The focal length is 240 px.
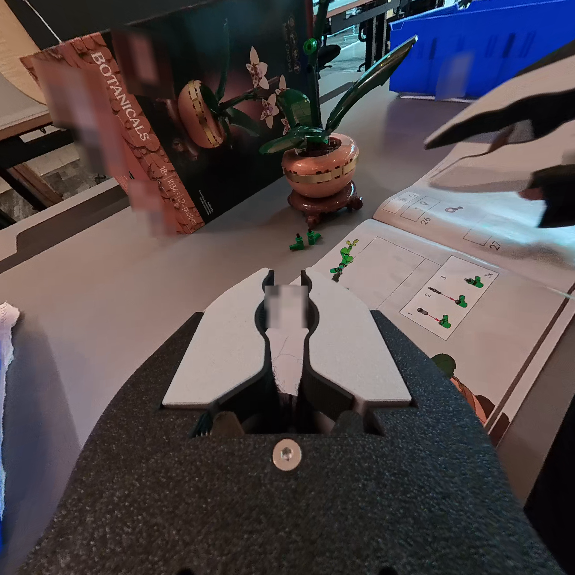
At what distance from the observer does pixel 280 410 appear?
0.162 m

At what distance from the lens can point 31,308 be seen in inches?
11.51

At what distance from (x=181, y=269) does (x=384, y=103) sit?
54.6cm

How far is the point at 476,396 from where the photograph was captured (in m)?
0.147

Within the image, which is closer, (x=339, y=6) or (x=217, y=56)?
(x=217, y=56)

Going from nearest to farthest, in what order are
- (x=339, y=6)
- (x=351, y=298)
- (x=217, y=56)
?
(x=351, y=298) < (x=217, y=56) < (x=339, y=6)

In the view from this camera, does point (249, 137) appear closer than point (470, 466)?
No

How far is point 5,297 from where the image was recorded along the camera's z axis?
1.047 feet

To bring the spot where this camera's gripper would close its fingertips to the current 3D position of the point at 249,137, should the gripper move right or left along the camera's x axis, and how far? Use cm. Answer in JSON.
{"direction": "left", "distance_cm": 5.0}

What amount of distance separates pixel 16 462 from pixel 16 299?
0.232 m

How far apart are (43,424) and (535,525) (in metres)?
0.319

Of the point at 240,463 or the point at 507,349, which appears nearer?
the point at 240,463

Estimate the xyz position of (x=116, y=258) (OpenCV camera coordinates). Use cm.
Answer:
(-23.3, -4.0, 32.9)

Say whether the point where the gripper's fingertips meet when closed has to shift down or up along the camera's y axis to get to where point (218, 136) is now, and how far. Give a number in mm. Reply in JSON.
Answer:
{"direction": "up", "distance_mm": 174}

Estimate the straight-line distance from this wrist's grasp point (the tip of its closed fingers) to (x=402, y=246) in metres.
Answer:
0.151

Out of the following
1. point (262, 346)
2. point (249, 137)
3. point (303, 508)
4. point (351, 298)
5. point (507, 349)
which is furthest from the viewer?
point (249, 137)

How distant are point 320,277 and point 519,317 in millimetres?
162

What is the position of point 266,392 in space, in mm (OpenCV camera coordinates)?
(-6, 32, 74)

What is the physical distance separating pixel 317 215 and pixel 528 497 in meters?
0.257

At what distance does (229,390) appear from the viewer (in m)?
0.066

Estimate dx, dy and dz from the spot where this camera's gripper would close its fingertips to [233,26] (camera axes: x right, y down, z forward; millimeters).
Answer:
(-57, -263, 107)

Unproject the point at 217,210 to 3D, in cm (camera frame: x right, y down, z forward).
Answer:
(-9.9, -10.9, 34.0)

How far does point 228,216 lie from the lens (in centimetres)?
34.1

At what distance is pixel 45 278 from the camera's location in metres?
0.329

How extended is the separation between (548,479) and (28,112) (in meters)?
2.234

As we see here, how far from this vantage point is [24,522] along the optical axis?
0.497 feet

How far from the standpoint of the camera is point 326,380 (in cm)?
6.9
